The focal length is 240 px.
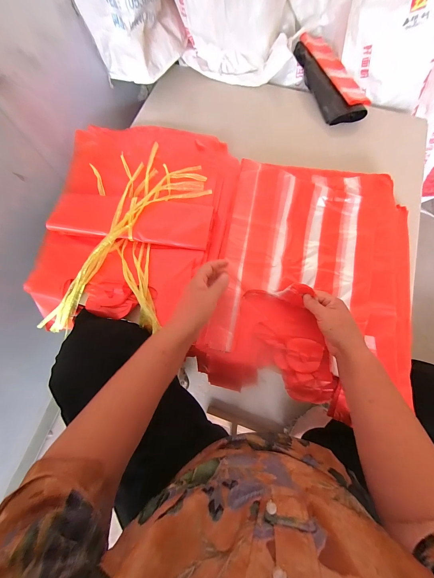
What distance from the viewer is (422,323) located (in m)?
1.034

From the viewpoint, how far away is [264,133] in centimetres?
67.8

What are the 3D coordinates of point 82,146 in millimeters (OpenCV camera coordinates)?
(-335, -356, 598)

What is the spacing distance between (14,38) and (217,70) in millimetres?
493

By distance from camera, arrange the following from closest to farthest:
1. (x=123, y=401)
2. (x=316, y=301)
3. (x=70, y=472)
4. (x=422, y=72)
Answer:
(x=70, y=472) < (x=123, y=401) < (x=316, y=301) < (x=422, y=72)

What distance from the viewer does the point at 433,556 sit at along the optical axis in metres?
0.236

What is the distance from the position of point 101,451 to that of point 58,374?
7.28 inches

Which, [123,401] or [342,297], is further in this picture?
[342,297]

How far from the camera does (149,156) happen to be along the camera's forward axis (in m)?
0.598

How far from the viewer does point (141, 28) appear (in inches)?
22.62

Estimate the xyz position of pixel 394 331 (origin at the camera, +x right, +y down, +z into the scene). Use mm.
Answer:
(350, 83, 473)

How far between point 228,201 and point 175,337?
37.9 cm

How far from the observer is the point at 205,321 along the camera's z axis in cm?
37.3

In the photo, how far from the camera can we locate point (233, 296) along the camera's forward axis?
48.6 cm

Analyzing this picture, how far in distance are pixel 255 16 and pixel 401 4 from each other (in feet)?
1.166

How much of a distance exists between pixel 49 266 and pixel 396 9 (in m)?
1.036

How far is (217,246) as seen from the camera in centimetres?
55.0

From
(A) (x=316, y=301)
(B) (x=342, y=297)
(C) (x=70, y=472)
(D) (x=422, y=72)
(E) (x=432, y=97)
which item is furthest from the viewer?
(E) (x=432, y=97)

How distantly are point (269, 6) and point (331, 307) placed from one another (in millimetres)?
807

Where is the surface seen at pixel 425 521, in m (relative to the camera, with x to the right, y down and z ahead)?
(0.238, 0.265, 0.273)

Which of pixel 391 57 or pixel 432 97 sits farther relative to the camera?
pixel 432 97

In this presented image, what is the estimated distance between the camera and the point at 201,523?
226mm
